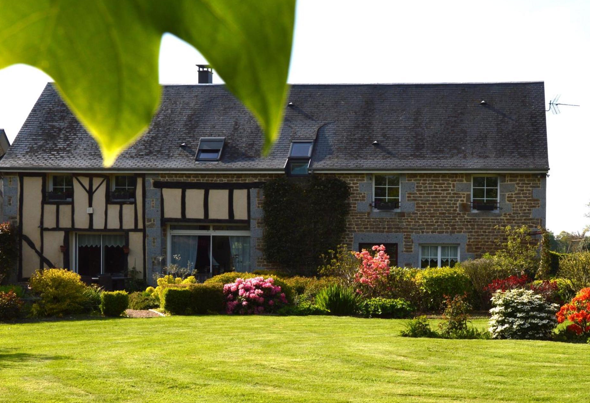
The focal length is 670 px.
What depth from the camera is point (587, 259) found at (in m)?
15.8

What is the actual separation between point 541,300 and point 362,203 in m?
7.85

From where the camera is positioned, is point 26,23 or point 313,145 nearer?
point 26,23

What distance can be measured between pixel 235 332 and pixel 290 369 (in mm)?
2866

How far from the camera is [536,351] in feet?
31.0

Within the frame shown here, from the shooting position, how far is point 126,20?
26cm

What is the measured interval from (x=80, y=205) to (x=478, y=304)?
36.9 ft

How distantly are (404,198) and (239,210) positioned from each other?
4619mm

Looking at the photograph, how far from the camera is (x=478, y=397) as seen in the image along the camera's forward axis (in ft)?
23.5

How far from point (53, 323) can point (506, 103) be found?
45.8ft

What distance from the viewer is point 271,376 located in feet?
26.1

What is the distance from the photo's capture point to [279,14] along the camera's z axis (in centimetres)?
24

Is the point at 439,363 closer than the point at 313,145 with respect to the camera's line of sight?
Yes

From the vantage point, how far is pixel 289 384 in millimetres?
7567

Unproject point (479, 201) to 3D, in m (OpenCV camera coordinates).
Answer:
(5.04, -0.01, 18.34)

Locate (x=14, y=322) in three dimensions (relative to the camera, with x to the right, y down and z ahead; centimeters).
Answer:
(-537, 232, 1285)

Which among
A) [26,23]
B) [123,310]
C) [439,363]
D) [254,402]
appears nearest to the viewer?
[26,23]

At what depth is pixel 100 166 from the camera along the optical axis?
55.7 ft

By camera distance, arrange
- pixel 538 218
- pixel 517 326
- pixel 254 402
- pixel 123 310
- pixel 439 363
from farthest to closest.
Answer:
pixel 538 218
pixel 123 310
pixel 517 326
pixel 439 363
pixel 254 402

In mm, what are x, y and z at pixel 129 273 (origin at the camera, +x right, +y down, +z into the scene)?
(-4663, 2041, 18906)

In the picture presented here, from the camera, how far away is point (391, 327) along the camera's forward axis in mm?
11654

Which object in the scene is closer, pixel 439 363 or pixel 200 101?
pixel 439 363

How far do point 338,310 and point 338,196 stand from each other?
17.2ft
